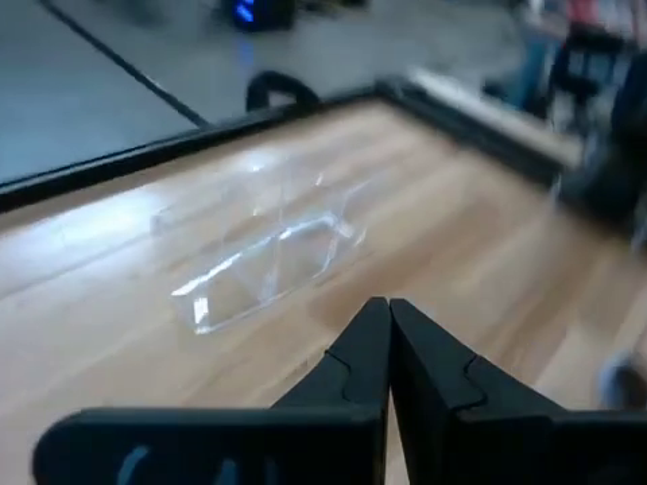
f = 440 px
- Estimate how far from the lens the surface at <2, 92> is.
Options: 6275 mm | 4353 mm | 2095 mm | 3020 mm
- 2095 mm
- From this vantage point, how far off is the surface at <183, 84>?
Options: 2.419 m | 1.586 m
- 2.419 m
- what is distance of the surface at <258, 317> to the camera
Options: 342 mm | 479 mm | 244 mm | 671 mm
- 342 mm
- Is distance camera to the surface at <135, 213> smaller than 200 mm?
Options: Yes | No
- No
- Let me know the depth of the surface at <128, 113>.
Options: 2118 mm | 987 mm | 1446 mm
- 2118 mm
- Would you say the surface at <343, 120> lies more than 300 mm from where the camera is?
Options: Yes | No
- Yes
